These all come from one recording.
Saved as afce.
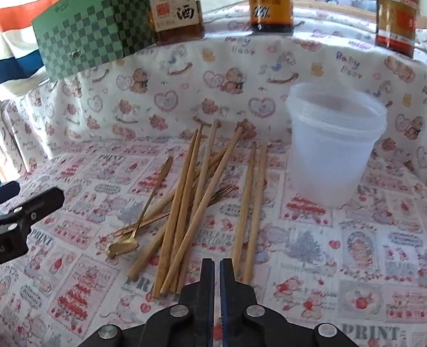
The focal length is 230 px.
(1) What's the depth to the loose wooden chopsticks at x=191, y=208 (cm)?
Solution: Approx. 22.7 cm.
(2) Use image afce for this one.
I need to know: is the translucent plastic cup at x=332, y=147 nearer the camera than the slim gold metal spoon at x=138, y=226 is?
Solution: Yes.
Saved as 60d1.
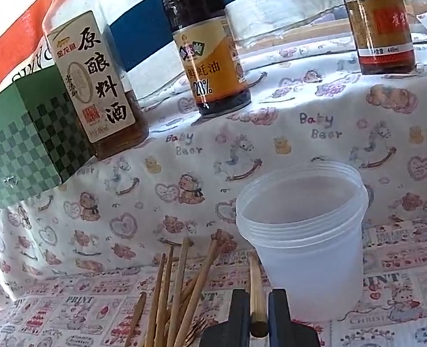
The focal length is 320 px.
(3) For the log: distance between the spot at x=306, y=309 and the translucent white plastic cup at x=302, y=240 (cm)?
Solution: Approx. 7.5 cm.
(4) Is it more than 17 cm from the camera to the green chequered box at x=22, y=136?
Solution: Yes.
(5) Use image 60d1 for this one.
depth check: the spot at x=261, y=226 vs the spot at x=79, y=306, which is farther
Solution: The spot at x=79, y=306.
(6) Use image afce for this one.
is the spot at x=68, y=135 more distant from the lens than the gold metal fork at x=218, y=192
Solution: Yes.
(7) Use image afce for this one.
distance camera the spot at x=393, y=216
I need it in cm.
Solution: Approx. 19.0 cm.
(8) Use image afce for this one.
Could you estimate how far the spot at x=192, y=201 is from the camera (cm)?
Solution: Approx. 23.2 cm.
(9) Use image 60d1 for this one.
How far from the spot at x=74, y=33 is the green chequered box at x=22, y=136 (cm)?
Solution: Approx. 12.5 cm.
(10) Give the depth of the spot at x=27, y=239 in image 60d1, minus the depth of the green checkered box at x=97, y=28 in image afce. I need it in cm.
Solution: 19.1 cm.
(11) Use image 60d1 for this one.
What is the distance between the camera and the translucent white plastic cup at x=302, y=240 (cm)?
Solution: Approx. 19.0 cm.
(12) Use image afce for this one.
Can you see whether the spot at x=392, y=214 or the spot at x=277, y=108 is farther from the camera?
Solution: The spot at x=277, y=108.
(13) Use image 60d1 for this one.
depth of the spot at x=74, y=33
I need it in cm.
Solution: Approx. 30.2 cm.
